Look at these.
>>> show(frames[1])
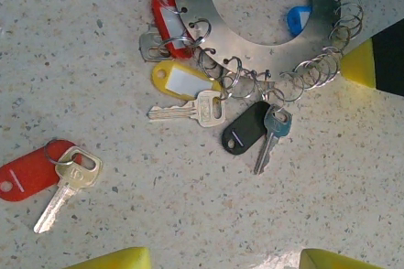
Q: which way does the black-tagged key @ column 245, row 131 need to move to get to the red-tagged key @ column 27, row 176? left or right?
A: left
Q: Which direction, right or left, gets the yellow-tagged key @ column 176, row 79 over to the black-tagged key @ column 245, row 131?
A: right
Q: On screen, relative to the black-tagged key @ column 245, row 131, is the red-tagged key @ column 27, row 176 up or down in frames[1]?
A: down
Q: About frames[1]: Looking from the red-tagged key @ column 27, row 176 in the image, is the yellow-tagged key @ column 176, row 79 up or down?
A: up
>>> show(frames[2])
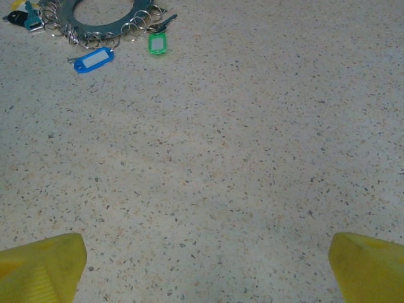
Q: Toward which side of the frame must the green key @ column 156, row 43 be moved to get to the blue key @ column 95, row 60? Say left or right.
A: left
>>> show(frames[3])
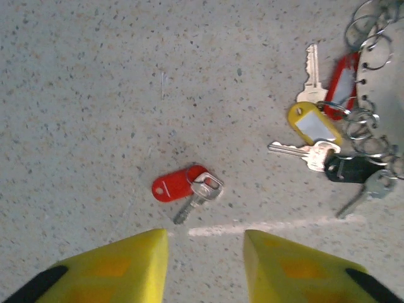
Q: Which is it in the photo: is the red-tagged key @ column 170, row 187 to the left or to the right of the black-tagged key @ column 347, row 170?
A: left
